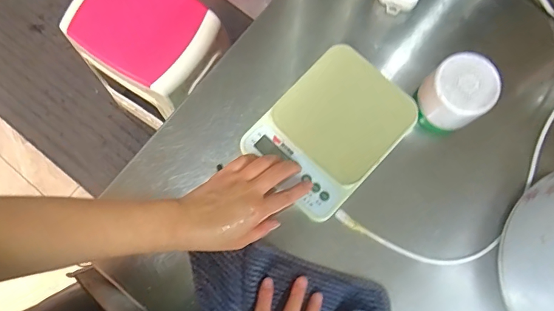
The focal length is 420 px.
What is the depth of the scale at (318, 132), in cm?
51.6
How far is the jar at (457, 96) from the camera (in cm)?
52.0
